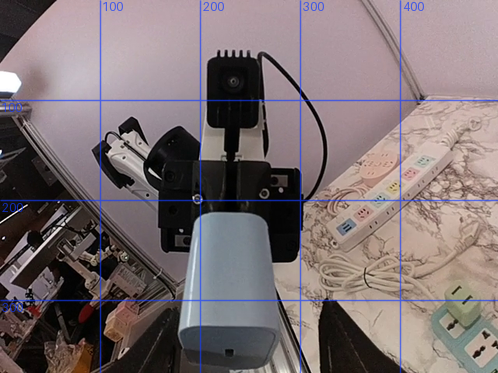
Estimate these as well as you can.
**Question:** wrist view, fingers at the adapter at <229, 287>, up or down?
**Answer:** Head up to aim at the adapter at <229, 287>.

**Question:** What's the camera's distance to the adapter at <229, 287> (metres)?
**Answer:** It's about 0.068 m away.

